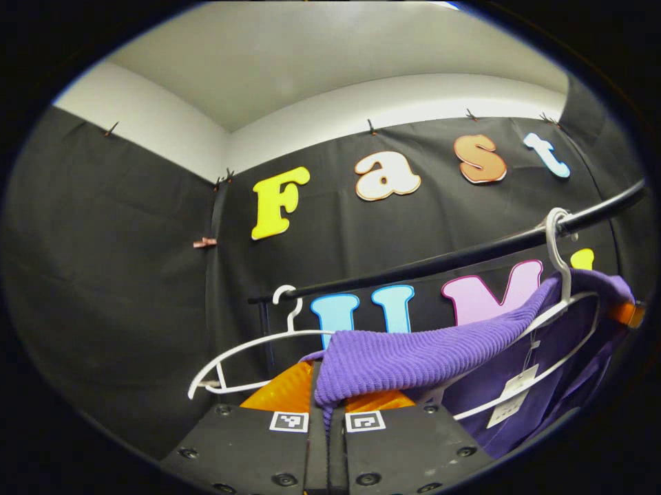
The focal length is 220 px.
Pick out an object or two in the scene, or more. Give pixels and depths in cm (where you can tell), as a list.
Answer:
- rail (450, 260): 19.1 cm
- purple sweater (409, 350)

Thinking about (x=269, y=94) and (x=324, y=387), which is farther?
(x=269, y=94)

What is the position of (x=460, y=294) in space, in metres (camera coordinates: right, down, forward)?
(0.368, 0.149, 0.533)

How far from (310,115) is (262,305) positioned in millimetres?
1869

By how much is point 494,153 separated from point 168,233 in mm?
1410

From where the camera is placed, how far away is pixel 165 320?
640 mm

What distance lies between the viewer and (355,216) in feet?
2.423

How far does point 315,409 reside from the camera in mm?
73

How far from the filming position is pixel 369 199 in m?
0.739

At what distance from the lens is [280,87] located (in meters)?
1.570

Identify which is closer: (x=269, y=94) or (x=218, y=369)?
(x=218, y=369)

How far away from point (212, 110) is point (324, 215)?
6.601ft

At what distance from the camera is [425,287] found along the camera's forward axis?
58.1cm

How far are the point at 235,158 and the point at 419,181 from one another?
1747 mm

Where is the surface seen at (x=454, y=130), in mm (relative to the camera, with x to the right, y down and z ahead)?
(533, -569, 707)

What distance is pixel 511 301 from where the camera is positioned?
1.530 ft

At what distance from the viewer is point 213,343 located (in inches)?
30.46

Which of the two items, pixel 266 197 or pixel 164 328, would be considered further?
pixel 266 197
